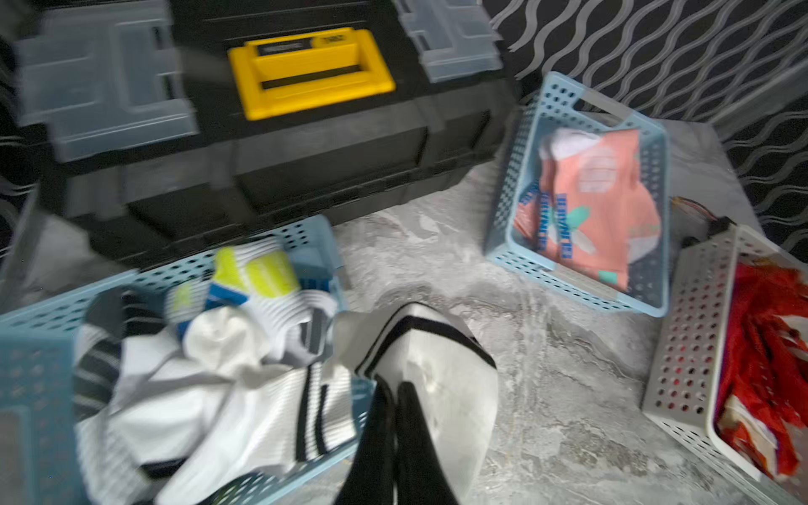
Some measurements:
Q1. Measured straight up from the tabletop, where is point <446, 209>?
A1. It's 0 cm up.

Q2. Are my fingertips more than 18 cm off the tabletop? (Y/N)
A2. Y.

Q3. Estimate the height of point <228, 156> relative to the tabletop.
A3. It's 17 cm up.

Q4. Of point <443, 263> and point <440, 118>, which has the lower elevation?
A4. Point <443, 263> is lower.

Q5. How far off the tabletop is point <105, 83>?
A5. It's 18 cm up.

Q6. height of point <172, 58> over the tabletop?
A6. It's 18 cm up.

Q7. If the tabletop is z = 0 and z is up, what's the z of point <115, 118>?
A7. It's 18 cm up.

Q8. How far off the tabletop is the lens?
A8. It's 36 cm up.

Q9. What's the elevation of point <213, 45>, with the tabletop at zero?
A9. It's 18 cm up.

